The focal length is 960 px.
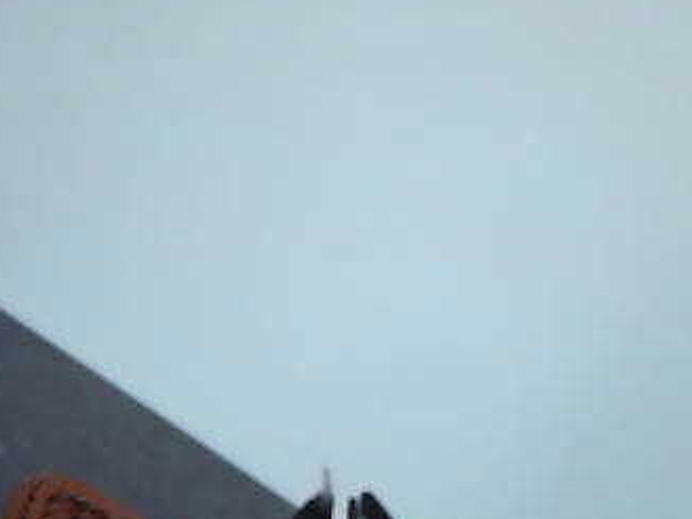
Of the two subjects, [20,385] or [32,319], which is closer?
[20,385]

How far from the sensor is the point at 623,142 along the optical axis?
77.6cm

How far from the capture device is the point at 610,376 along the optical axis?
816 mm

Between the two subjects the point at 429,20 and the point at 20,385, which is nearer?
the point at 20,385

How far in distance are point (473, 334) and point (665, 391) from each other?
18.3cm

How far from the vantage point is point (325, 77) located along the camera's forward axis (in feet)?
2.39

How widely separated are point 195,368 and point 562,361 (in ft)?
1.00

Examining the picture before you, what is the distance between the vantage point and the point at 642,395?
824 mm

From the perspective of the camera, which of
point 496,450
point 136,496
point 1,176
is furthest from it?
point 496,450

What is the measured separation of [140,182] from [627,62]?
15.40 inches

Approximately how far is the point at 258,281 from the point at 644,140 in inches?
13.04

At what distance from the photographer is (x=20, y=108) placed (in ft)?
2.29

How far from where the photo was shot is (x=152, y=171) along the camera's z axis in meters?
0.72

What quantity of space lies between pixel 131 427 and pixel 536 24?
0.43m

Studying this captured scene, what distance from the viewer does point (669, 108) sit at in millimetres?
776

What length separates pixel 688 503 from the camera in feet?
2.80

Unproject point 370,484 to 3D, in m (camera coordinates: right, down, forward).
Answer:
(0.021, 0.190, 0.804)

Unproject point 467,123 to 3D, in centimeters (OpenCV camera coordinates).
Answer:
(9.5, -10.6, 75.3)

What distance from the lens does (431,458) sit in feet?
2.65

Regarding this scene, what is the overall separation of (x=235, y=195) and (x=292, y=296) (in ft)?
0.30

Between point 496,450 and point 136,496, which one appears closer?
point 136,496

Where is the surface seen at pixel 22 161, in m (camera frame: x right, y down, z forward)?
(-0.237, -0.072, 0.707)

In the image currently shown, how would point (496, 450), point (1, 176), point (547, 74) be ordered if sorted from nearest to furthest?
point (1, 176) → point (547, 74) → point (496, 450)
